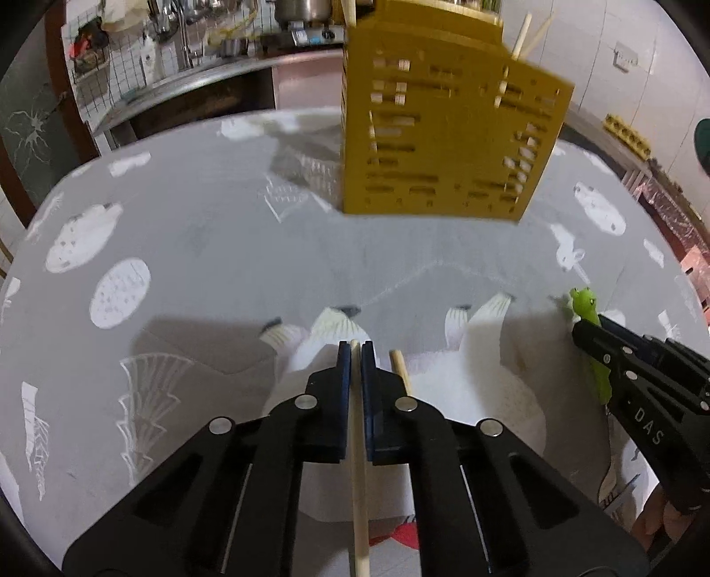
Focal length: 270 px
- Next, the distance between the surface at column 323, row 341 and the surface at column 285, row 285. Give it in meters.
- Approx. 0.040 m.
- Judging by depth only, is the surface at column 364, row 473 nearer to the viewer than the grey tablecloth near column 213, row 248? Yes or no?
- Yes.
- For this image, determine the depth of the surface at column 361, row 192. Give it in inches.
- Approx. 6.9 in.
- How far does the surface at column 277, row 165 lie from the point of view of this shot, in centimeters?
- Approx. 22.0 cm.
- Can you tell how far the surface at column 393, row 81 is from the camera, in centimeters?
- Approx. 11.5 cm.
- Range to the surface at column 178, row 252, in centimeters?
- Approx. 16.2 cm.
